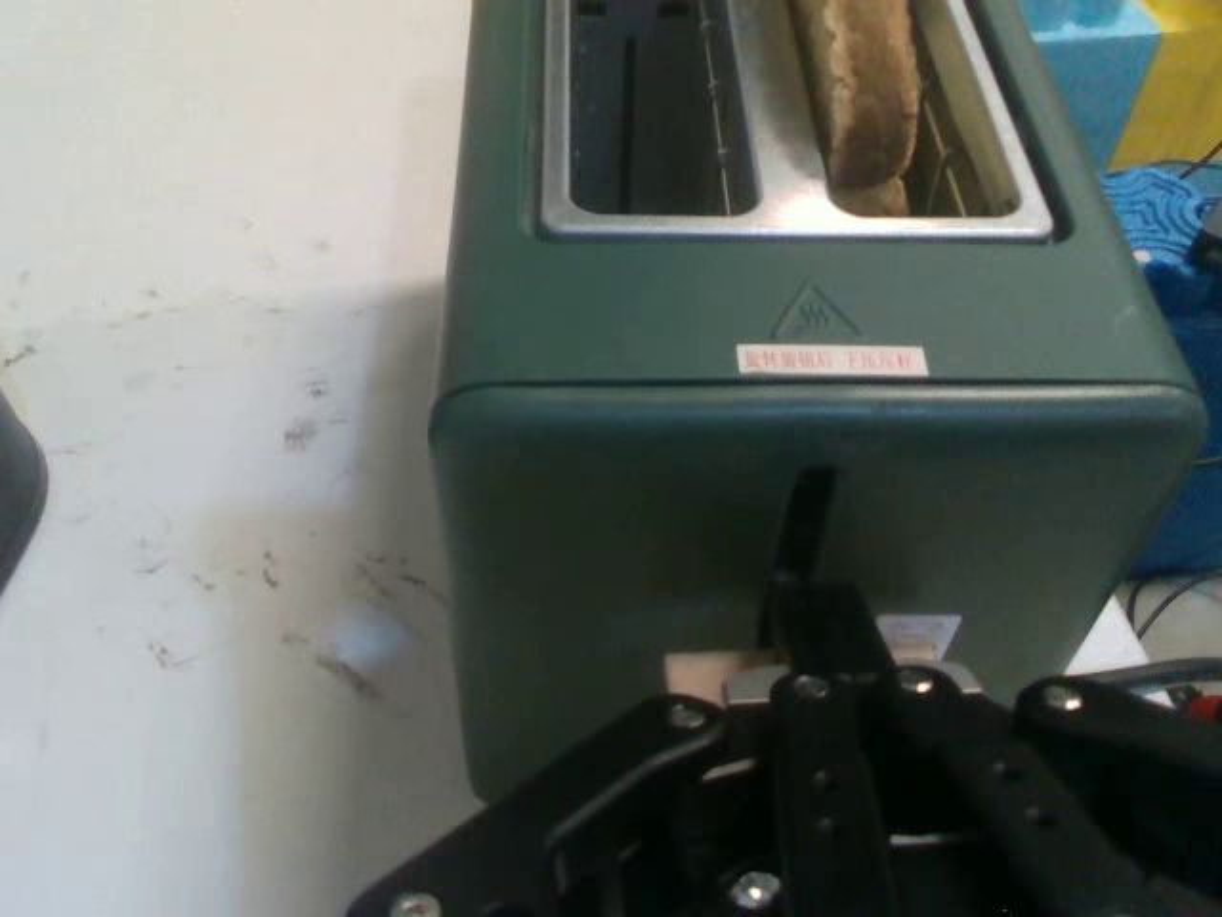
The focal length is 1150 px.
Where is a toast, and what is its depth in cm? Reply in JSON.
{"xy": [862, 96], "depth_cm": 20.7}
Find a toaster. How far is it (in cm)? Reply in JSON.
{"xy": [629, 497], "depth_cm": 19.1}
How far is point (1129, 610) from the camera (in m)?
0.941
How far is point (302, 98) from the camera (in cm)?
50.3
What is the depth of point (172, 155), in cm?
47.3
